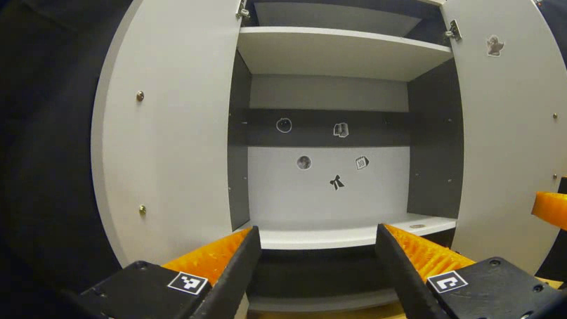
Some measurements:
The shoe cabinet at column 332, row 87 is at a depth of 23.7 in.
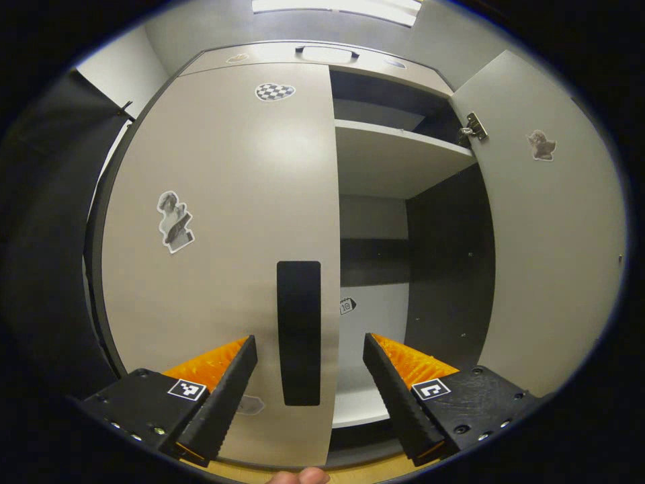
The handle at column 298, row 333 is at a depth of 5.2 in.
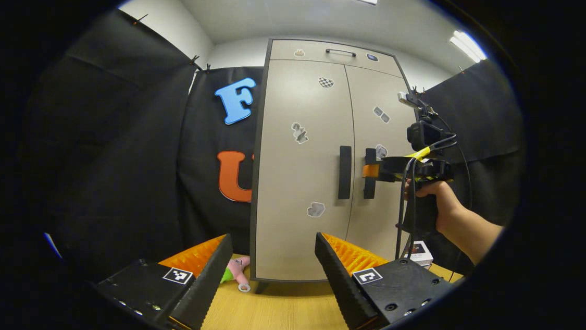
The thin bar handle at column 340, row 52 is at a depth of 17.2 in.
